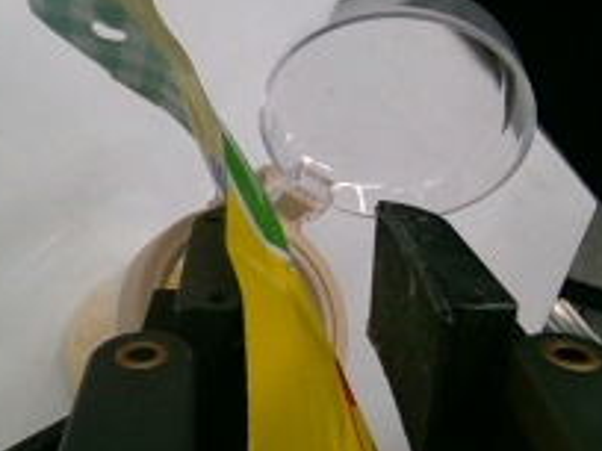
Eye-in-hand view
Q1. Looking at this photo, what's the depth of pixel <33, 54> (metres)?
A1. About 0.294 m.

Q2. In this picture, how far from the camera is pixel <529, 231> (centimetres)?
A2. I'd estimate 45.0 cm.

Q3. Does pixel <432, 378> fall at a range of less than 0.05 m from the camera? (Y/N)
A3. N

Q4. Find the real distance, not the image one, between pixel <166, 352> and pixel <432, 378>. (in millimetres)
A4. The distance is about 34 mm.

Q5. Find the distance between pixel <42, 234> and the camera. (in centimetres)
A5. 27.0 cm, roughly.

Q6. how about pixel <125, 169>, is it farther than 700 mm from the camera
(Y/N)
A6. N

